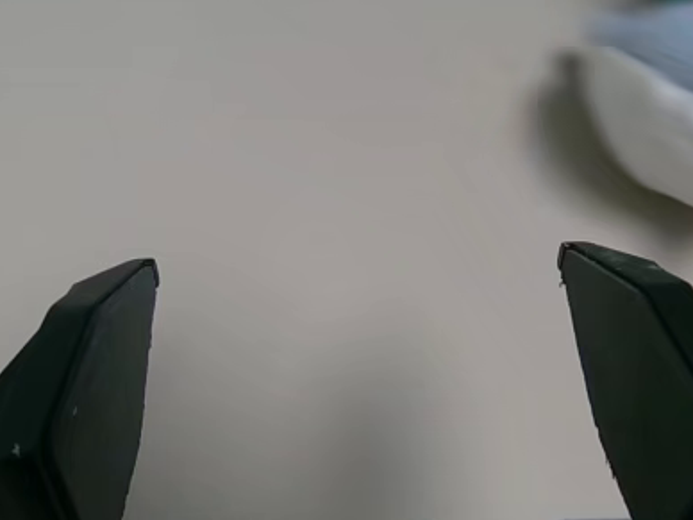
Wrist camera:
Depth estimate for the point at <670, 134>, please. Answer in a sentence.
The range from the camera to the point at <670, 134> is 22 centimeters.
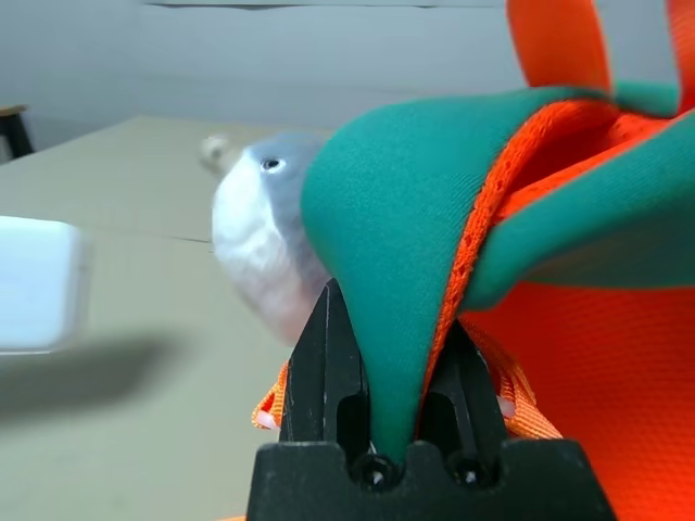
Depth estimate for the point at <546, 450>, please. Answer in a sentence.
The range from the camera to the point at <546, 450> is 6 centimeters.
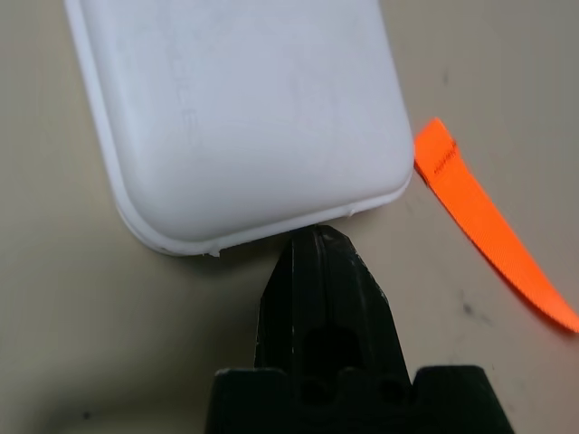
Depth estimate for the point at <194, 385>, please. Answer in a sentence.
The range from the camera to the point at <194, 385> is 10 centimeters.
